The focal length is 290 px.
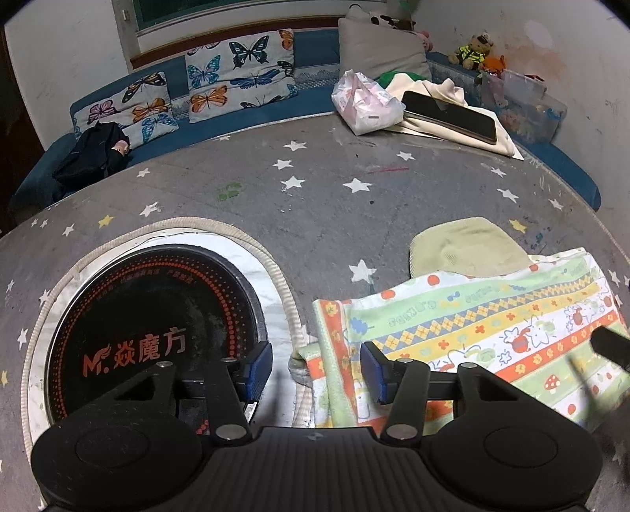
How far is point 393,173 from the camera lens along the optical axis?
0.328m

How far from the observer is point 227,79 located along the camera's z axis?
1270mm

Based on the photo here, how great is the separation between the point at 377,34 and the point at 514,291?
1.892 metres

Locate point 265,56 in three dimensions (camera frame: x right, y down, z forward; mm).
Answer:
(-284, -1219, 1263)

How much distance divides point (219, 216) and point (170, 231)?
0.058 meters

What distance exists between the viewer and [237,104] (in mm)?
1328

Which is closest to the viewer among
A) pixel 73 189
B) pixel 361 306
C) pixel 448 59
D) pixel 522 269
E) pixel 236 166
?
pixel 361 306

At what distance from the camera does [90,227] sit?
0.309 metres

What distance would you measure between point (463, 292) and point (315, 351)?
0.115 meters

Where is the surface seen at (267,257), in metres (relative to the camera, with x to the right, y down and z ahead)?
(-0.043, -0.018, 0.257)

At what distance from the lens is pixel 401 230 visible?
268 millimetres

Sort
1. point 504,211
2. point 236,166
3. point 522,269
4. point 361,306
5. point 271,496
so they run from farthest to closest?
point 236,166 → point 504,211 → point 522,269 → point 361,306 → point 271,496

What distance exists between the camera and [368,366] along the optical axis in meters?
0.130

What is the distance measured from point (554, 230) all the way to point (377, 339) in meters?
0.284

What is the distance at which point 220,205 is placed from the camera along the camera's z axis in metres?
0.305

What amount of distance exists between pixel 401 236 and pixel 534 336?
15.0cm

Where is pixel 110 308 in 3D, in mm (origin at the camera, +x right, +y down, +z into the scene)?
(-202, 30, 234)

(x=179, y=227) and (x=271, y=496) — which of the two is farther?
(x=179, y=227)

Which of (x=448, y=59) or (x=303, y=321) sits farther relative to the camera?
(x=448, y=59)

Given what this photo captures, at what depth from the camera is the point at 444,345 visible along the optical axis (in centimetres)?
16.9

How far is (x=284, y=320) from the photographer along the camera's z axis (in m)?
0.221

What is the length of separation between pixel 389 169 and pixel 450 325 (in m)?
0.225

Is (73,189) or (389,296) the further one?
(73,189)
